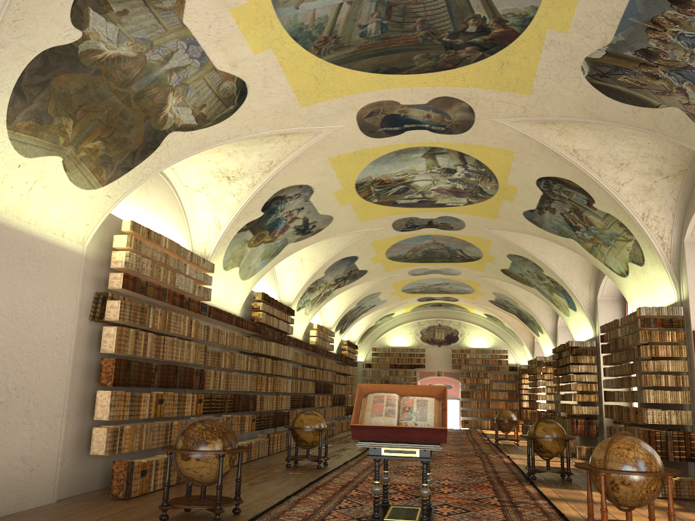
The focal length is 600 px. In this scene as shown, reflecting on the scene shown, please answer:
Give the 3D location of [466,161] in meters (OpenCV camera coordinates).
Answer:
(2.87, -2.69, 14.51)

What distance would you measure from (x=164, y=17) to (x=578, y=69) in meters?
6.33

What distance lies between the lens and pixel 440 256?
24.6 meters

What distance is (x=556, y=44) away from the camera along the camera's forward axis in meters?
9.17

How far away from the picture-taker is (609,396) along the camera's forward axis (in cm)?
1533

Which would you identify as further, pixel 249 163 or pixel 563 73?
pixel 249 163

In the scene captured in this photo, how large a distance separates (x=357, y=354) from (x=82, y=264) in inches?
1097

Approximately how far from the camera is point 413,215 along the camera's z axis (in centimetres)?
1919

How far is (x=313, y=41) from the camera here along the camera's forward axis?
9648 millimetres

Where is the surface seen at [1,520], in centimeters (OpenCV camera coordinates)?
(-469, 336, 815)

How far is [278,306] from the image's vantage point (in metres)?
20.2

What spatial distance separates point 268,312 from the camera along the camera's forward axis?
18921 mm

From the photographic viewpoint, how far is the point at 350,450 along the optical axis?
2016 cm

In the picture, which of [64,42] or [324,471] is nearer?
[64,42]

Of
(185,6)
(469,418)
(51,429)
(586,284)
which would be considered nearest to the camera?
(185,6)

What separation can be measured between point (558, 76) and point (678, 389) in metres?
7.46

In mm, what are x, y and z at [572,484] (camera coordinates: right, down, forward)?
(5044, 4744, 13491)

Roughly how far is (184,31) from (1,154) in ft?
9.88

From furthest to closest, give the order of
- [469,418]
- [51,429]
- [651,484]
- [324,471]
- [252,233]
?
[469,418] → [252,233] → [324,471] → [51,429] → [651,484]

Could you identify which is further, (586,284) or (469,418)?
(469,418)

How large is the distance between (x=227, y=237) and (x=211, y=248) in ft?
1.63

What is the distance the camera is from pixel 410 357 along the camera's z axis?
38754 mm

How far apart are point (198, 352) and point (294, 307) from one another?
30.7 feet
